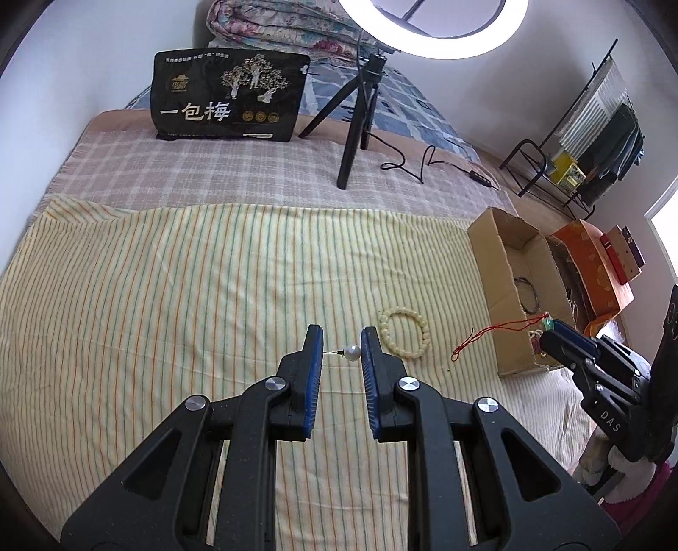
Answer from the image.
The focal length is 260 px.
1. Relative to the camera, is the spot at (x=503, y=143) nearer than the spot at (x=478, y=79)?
No
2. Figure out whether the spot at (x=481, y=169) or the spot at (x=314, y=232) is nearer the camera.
The spot at (x=314, y=232)
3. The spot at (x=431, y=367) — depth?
0.254 meters
